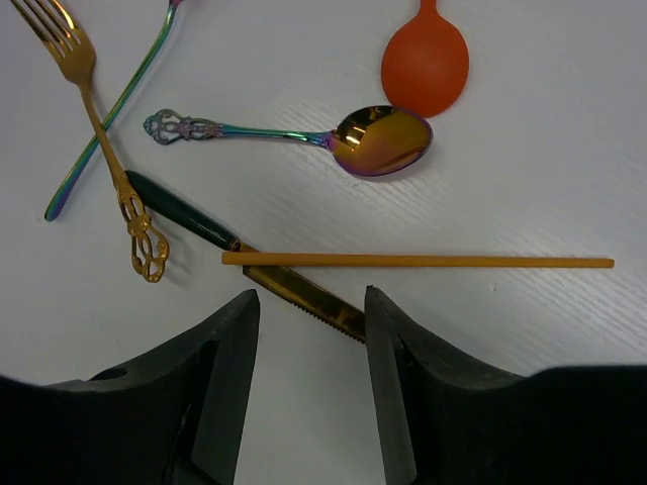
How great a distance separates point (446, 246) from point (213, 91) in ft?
0.499

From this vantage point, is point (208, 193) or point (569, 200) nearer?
point (569, 200)

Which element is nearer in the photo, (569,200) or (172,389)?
(172,389)

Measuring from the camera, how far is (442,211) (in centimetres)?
19.6

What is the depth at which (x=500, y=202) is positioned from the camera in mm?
189

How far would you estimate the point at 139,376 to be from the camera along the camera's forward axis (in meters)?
0.070

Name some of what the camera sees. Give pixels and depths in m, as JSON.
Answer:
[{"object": "gold-bladed knife", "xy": [303, 291], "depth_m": 0.207}, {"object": "orange spoon bowl", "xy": [425, 63], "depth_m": 0.183}, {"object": "iridescent gold spoon", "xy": [379, 139], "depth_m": 0.182}, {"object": "gold-brown chopstick", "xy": [414, 261], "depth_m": 0.196}, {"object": "gold fork", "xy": [73, 63], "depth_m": 0.243}, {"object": "iridescent thin handle", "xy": [126, 93], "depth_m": 0.236}]

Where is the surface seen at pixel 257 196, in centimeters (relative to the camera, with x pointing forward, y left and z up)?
(21.8, 3.7, 2.7)

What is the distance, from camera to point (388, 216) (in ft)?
0.662

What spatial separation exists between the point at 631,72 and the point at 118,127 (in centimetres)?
26.8

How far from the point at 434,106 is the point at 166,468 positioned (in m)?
0.181

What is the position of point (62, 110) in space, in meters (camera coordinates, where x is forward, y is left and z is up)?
(0.248, 0.165, 0.085)

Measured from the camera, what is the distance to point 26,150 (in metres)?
0.255

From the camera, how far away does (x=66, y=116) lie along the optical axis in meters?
0.248

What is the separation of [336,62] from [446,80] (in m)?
0.058

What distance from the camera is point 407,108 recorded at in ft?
0.640

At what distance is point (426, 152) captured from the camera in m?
0.183
